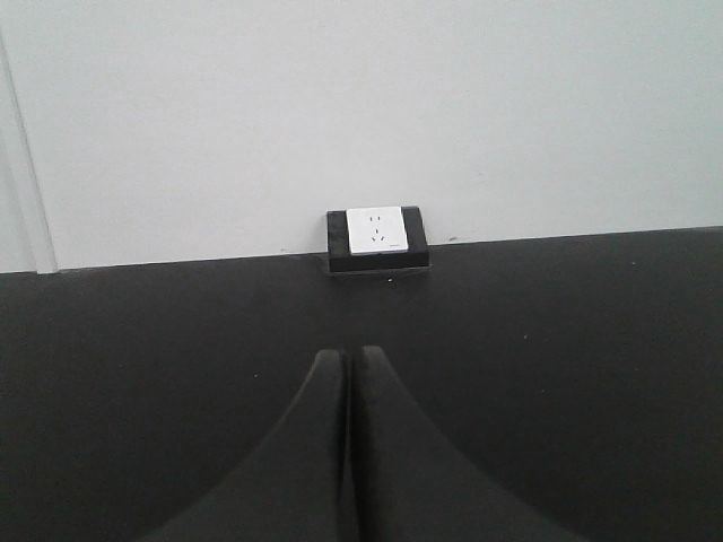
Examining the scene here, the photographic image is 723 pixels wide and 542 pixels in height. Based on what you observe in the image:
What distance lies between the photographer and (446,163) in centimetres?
85.3

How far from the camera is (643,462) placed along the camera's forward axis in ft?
1.416

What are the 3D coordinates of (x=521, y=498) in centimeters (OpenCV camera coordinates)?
(12.3, 18.2, 40.3)

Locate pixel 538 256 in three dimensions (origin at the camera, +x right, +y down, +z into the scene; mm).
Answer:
(279, 16, 828)

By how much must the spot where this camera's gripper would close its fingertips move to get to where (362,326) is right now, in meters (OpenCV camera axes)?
(0.014, 0.065, 0.530)

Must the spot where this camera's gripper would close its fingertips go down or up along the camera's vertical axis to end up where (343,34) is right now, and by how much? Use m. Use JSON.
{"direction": "up", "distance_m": 0.323}

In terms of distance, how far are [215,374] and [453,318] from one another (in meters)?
0.279

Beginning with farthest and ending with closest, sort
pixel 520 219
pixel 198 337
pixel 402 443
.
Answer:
pixel 520 219 → pixel 198 337 → pixel 402 443

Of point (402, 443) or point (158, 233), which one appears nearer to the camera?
point (402, 443)

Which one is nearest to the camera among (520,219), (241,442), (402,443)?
(402,443)

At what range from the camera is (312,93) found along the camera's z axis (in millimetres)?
800

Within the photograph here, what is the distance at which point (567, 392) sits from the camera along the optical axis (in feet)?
1.698

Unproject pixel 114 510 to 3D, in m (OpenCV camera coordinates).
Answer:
(-0.172, 0.193, 0.408)

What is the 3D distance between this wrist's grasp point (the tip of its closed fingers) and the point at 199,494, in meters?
0.357

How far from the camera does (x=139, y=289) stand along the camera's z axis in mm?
775

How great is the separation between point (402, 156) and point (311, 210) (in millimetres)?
163

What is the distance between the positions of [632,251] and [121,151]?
76.3cm

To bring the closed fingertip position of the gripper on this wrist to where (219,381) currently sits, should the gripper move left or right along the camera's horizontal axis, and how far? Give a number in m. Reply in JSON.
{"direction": "left", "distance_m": 0.131}

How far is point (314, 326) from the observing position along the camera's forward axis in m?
0.656

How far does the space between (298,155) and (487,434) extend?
0.505 metres

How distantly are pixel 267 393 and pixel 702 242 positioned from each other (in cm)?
70.9

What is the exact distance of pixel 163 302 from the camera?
73.6 centimetres

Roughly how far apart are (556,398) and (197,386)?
1.120 ft

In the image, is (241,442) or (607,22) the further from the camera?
(607,22)

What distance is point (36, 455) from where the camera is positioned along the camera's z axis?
46.7cm

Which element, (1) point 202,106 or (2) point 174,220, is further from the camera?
(2) point 174,220

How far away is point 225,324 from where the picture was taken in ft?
2.200
